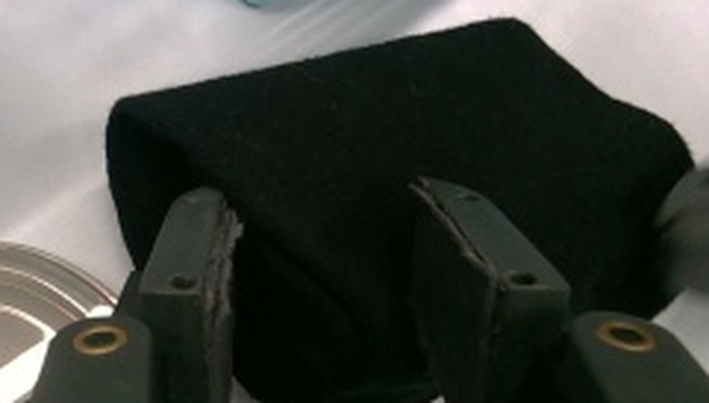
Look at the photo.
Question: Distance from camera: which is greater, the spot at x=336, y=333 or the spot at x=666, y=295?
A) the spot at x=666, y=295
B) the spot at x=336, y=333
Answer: A

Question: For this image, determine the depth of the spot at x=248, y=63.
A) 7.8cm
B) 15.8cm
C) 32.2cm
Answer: B

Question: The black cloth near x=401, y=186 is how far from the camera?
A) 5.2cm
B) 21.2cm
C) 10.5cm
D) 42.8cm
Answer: C

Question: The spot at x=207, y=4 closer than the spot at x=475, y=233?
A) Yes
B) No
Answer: B

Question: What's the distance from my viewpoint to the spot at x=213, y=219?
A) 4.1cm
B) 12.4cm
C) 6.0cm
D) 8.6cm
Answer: D

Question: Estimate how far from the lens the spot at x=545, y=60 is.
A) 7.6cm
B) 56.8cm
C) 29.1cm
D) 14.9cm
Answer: D

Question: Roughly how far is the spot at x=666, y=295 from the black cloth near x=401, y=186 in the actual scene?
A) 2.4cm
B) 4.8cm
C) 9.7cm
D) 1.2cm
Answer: B

